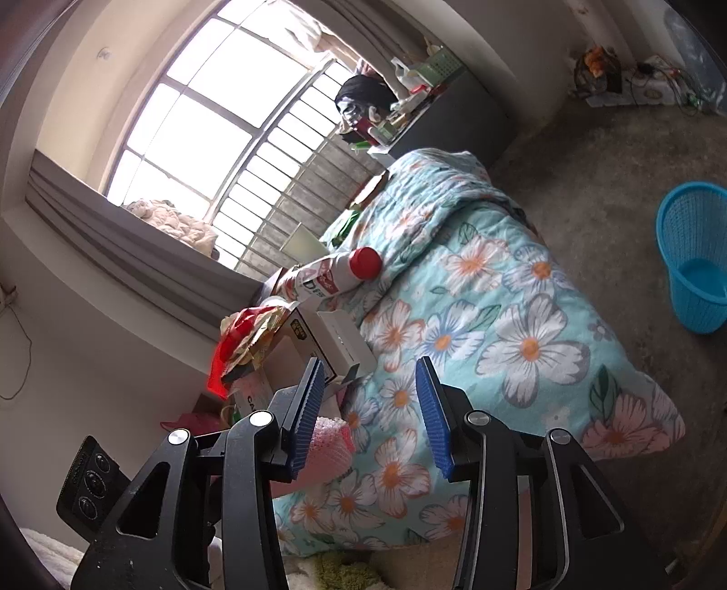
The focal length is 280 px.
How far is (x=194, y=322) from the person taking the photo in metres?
1.399

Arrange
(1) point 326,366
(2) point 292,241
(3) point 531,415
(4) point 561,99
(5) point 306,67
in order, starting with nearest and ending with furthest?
1. (3) point 531,415
2. (1) point 326,366
3. (2) point 292,241
4. (4) point 561,99
5. (5) point 306,67

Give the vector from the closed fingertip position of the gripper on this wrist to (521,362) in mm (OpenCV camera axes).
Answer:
(95, 4, 30)

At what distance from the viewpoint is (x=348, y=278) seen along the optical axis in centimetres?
36.0

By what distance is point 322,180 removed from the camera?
2.237m

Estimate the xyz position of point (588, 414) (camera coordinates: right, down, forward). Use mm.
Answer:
(124, 66, 114)

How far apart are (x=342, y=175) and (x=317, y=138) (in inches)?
15.97

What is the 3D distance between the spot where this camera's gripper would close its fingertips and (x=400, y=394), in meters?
0.118

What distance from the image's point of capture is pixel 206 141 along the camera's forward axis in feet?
6.111

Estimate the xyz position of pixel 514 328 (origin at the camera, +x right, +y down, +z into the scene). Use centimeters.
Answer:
(10.0, 2.0, 17.8)

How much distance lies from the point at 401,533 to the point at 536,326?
7.99 inches

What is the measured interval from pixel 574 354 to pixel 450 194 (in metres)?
0.234

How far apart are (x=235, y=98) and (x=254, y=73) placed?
0.929 feet

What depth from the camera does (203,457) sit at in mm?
61

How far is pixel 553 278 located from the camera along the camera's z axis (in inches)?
6.86

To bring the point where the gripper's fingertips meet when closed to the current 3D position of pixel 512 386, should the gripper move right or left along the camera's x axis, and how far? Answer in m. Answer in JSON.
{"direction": "right", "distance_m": 0.088}

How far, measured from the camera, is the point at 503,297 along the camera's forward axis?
0.199 metres

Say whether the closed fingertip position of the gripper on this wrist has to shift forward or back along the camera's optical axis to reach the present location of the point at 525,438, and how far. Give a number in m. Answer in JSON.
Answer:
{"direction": "back", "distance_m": 0.060}

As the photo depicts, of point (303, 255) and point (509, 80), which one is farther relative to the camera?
point (509, 80)

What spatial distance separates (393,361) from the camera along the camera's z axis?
26.6cm

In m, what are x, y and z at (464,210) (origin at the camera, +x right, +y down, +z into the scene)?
(0.102, -0.099, 0.288)

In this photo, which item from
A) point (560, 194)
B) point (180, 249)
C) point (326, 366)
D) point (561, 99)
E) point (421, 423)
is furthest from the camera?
point (180, 249)

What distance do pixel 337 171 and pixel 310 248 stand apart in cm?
196.7

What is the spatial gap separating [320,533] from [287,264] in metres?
2.533

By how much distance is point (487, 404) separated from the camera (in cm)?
16.1

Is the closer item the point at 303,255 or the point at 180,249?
the point at 303,255

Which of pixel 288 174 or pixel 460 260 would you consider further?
pixel 288 174
